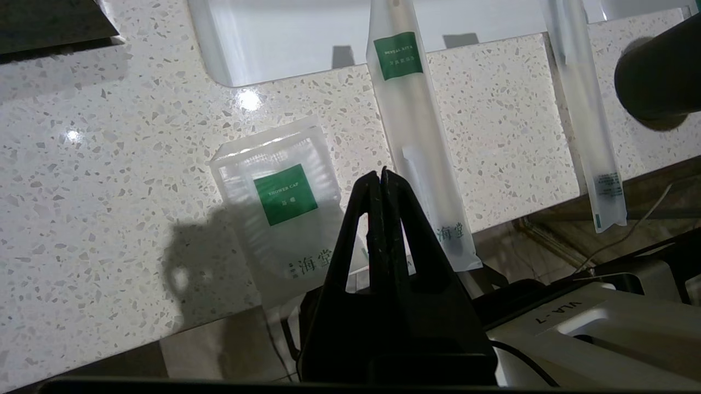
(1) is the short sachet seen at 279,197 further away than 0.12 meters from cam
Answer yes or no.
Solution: Yes.
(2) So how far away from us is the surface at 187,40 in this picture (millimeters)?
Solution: About 207 millimeters.
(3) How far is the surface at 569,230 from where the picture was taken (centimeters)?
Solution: About 121.7 centimeters.
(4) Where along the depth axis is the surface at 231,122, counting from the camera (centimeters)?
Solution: About 20.9 centimeters.
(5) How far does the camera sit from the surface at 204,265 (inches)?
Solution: About 7.8 inches.
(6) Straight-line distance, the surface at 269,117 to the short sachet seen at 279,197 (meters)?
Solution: About 0.051 meters.
